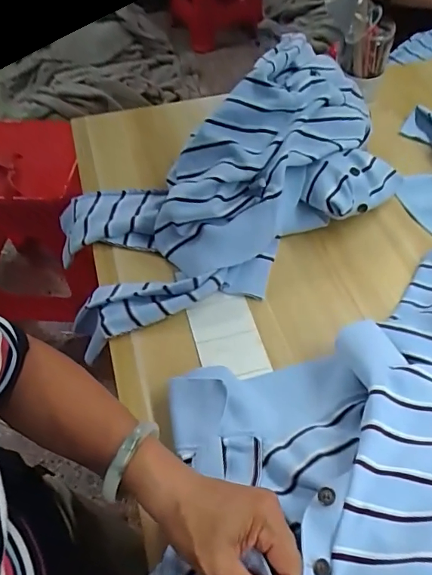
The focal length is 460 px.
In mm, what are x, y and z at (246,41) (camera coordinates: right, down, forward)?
(140, -1125, 2088)

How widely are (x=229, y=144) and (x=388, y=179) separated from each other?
0.750 ft

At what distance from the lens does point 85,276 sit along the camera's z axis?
1.218m

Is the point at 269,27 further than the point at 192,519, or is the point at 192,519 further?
the point at 269,27

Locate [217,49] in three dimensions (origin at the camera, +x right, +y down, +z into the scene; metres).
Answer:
(0.005, -1.099, 2.104)

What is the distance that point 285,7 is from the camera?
212.4cm

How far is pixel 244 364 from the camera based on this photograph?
51.3 centimetres

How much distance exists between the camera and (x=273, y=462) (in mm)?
416

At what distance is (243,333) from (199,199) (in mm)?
170

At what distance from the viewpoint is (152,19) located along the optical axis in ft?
6.839

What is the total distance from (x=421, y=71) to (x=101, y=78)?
123.1cm

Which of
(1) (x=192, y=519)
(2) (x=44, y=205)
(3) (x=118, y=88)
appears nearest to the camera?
(1) (x=192, y=519)

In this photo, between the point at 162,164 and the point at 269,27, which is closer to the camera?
the point at 162,164

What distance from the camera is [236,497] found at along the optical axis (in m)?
0.331

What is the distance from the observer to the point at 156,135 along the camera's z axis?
2.444 ft

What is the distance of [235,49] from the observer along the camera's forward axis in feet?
6.802

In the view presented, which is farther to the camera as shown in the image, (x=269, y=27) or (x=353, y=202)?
(x=269, y=27)

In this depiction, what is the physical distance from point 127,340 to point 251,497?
0.256 metres

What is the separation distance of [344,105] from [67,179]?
65.8 cm

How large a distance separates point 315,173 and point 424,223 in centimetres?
19.5

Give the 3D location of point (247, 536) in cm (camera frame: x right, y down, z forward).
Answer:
(2.2, 17.1, 31.3)

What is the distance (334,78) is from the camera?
2.162 feet

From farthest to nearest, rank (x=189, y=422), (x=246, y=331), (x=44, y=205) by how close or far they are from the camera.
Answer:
(x=44, y=205) > (x=246, y=331) > (x=189, y=422)
